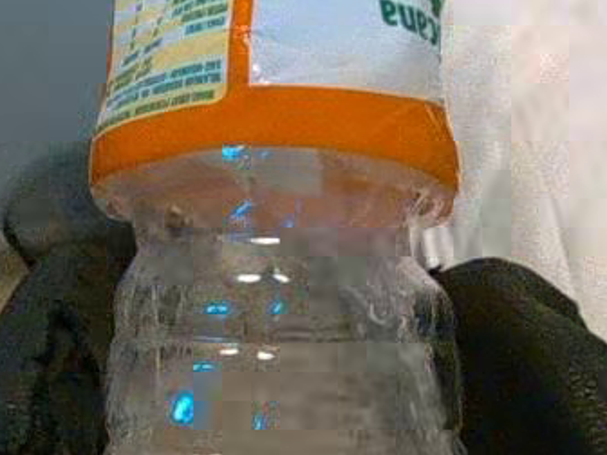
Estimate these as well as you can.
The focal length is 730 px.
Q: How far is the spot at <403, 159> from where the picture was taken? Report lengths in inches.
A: 3.2
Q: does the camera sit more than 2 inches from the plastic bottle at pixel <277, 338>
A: Yes.
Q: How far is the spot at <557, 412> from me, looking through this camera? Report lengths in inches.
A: 2.7
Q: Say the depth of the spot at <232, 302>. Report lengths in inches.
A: 3.1
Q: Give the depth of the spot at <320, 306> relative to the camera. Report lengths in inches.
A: 3.1
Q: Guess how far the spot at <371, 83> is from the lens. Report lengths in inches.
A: 3.1
